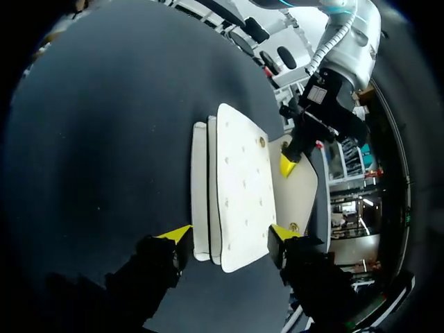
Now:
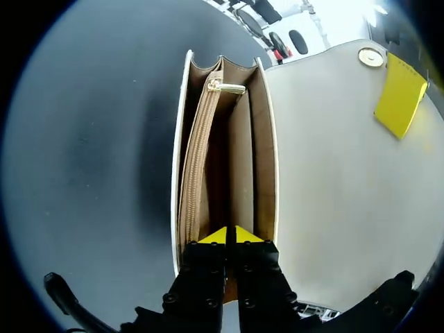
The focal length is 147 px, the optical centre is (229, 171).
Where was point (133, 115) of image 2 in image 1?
[186, 126]
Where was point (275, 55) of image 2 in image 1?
[265, 73]
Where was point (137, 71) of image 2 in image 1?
[182, 90]
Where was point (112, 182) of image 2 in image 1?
[174, 179]
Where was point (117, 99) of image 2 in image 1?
[171, 111]
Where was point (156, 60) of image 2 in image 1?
[194, 83]
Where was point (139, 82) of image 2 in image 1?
[186, 100]
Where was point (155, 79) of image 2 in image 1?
[196, 99]
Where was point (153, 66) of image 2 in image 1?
[193, 88]
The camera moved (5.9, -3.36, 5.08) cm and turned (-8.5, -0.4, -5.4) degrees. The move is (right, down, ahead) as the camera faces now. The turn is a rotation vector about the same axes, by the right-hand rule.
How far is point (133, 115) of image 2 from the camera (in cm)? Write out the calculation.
Same point in image 1: (186, 126)
Lens distortion: too large to triangulate
Depth by eye ~ 13.5 cm
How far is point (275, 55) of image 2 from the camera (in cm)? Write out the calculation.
Same point in image 1: (265, 73)
Lens distortion: too large to triangulate
Depth by eye ~ 233.7 cm
